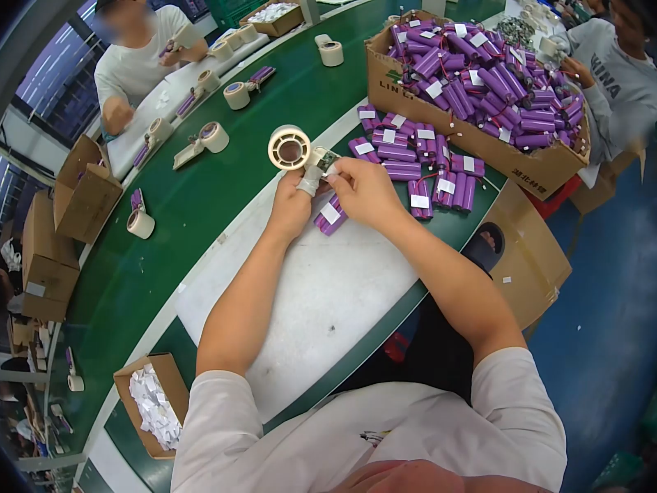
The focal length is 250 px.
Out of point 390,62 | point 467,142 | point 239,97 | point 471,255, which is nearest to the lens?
point 390,62

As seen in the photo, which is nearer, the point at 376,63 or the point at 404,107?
the point at 376,63

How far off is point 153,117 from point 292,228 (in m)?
0.642

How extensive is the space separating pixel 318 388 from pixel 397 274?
21.7cm

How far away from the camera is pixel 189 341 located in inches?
15.72

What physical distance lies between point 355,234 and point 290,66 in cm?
52.1

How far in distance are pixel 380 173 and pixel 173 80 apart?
0.840 metres

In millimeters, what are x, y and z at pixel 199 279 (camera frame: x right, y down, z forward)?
(-241, 62, 427)

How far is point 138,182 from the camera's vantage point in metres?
0.543

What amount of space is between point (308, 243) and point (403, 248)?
6.25 inches

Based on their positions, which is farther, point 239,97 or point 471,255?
point 471,255

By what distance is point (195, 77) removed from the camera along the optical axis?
23.29 inches

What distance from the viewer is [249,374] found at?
37.9 cm

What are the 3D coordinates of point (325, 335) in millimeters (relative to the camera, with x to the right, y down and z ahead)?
(-5, 135, 366)

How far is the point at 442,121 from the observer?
365 mm

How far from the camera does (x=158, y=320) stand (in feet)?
1.391

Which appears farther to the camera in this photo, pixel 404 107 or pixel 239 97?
pixel 239 97

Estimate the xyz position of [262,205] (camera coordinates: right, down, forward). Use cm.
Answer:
(-12.2, -7.5, 45.3)

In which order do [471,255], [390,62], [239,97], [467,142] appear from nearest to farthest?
[390,62] < [467,142] < [239,97] < [471,255]

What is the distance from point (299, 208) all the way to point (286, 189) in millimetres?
34

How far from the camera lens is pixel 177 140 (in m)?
0.566

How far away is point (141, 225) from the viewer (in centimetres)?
45.0

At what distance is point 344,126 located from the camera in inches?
18.30
